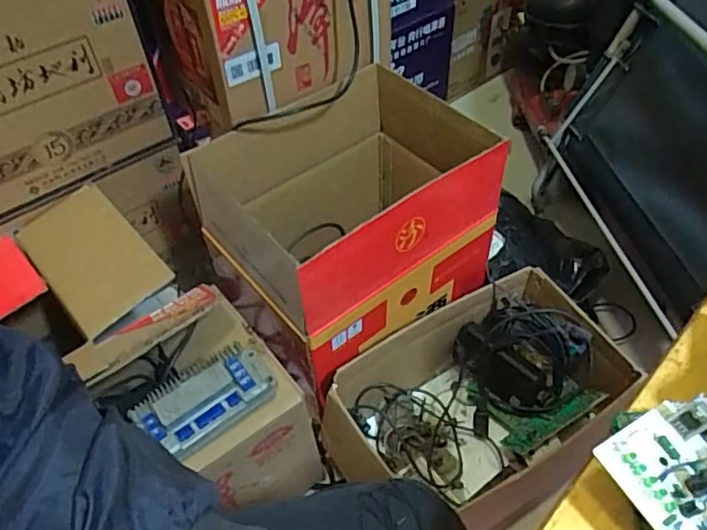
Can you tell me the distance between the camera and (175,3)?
0.805 meters

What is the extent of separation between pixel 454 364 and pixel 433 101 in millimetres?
431

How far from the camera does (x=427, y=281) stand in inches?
34.95

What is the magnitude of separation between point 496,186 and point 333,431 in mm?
430

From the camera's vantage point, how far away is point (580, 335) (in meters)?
0.877

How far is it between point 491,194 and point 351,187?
0.964ft

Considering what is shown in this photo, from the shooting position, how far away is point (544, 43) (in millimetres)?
1234

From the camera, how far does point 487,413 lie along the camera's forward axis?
942mm

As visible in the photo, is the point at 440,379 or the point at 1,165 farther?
the point at 440,379

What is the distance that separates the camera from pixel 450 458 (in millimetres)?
904

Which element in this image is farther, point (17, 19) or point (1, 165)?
point (1, 165)

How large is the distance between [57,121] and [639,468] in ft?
2.807

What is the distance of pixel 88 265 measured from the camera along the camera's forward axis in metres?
0.847

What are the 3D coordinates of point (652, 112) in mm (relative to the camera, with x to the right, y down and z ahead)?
(460, -234, 906)

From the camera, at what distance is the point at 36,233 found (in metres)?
0.916

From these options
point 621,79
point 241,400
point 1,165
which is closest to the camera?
point 241,400

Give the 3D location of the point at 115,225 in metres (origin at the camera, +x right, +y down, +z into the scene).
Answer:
(-0.356, -0.059, 0.886)

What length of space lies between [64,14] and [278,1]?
27.7cm

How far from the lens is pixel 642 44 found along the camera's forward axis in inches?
36.15

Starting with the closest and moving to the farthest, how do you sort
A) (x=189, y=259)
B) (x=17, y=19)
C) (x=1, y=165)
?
1. (x=17, y=19)
2. (x=1, y=165)
3. (x=189, y=259)

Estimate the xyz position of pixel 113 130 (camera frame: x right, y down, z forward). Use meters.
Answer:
(-0.372, -0.208, 0.922)

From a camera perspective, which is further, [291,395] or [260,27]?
[260,27]

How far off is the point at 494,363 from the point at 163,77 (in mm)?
707
